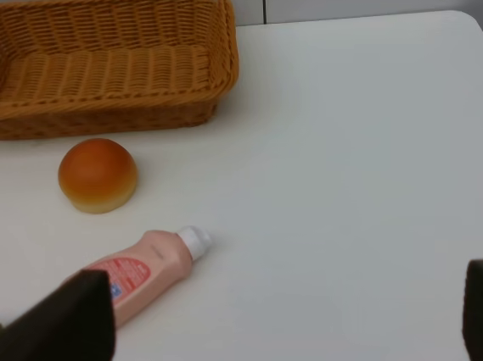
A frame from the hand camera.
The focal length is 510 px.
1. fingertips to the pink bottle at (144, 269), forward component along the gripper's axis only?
9.1 in or so.
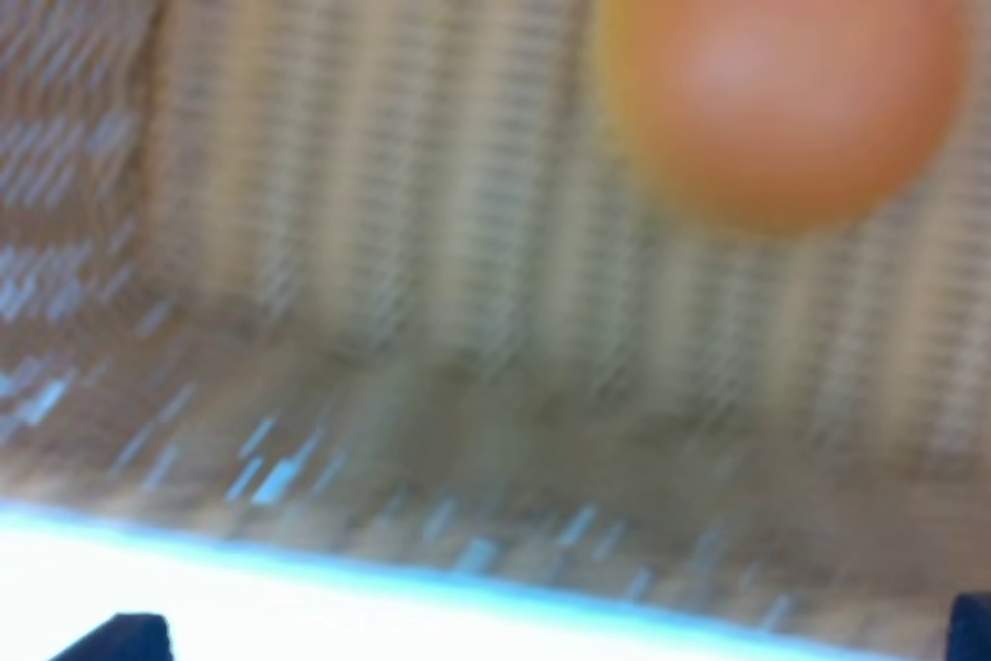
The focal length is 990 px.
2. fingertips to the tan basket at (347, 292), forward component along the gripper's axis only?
4.9 in or so.
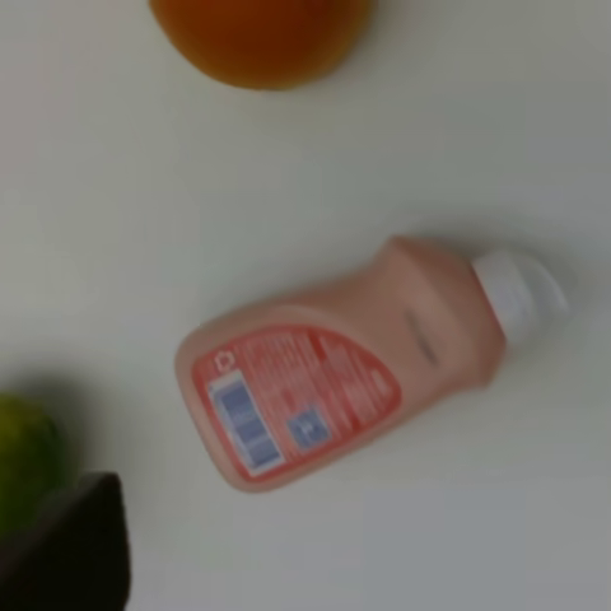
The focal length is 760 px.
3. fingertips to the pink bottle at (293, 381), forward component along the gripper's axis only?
4.2 in or so.
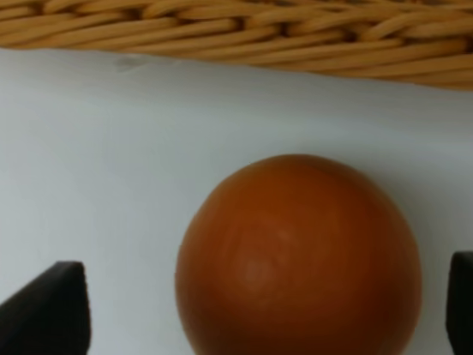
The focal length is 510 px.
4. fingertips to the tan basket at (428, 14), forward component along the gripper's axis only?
1.1 in or so.
